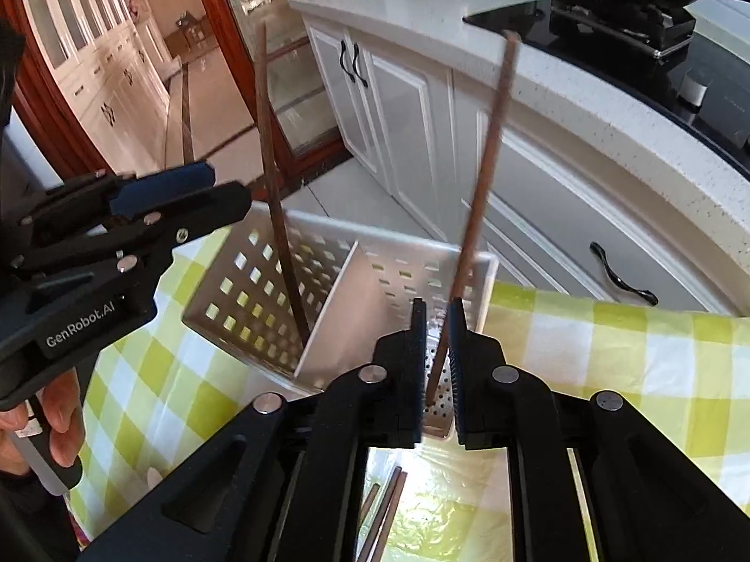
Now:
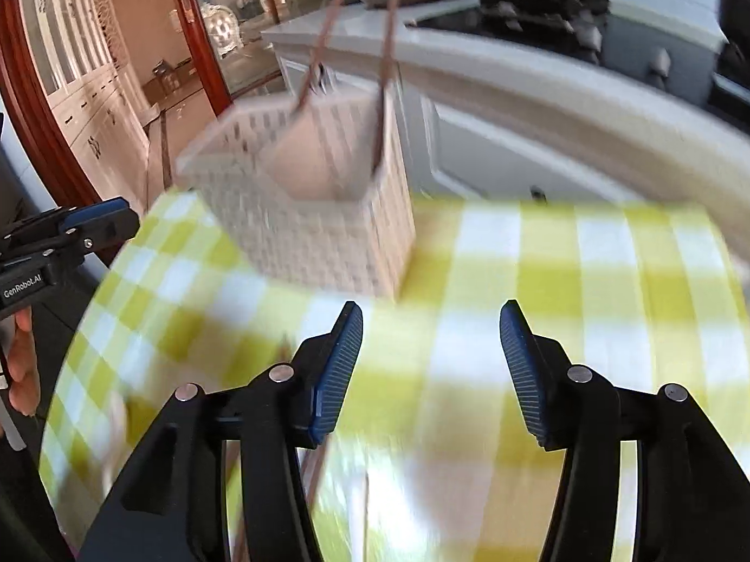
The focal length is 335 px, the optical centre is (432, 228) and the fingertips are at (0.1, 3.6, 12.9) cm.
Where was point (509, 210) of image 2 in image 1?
[582, 315]
